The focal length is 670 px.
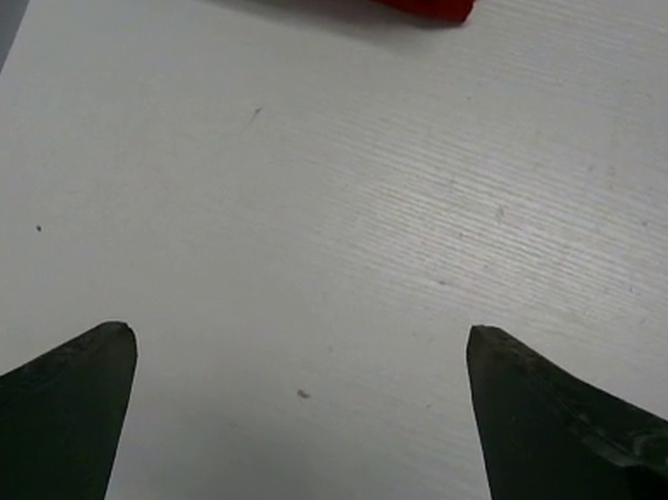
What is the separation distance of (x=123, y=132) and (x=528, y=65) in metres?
0.245

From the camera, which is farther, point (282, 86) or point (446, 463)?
point (282, 86)

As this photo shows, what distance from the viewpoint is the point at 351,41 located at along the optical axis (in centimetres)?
40.4

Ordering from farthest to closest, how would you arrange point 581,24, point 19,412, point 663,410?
point 581,24 > point 663,410 > point 19,412

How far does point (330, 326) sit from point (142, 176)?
0.480ft

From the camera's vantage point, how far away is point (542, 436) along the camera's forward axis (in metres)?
0.099

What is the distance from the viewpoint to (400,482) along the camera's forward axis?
373mm

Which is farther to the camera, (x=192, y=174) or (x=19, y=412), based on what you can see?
(x=192, y=174)

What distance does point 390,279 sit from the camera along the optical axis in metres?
0.386

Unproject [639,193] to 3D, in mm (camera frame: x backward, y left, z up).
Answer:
(-379, -172, 32)

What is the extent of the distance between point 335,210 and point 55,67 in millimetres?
201

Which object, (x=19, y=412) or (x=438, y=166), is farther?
(x=438, y=166)

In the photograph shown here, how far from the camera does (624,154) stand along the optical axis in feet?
1.253

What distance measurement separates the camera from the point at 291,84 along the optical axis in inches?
15.93

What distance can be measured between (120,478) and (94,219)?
156mm

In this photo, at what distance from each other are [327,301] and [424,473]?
11.1cm

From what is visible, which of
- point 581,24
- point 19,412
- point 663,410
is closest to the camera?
point 19,412

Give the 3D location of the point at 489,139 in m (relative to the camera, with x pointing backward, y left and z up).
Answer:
(-0.390, -0.090, 0.064)

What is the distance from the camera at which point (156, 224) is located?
40.2cm

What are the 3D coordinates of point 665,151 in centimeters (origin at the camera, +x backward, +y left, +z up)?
(-38.0, -18.7, 5.6)

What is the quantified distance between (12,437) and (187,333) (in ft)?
0.997

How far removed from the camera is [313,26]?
0.407m

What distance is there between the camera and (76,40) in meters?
0.421
